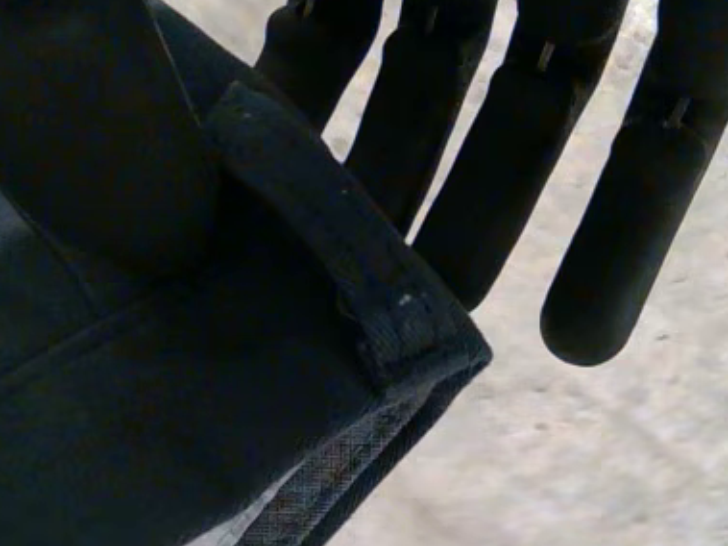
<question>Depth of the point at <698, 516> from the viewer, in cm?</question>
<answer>That's 54.0 cm.</answer>
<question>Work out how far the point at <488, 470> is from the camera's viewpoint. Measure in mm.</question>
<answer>Roughly 564 mm.</answer>
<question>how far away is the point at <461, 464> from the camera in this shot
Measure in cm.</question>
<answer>The point at <461, 464> sits about 56.7 cm away.</answer>
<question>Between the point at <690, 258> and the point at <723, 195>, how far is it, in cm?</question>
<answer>Estimated: 5.0 cm.</answer>
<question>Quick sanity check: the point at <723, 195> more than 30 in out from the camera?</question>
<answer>No</answer>
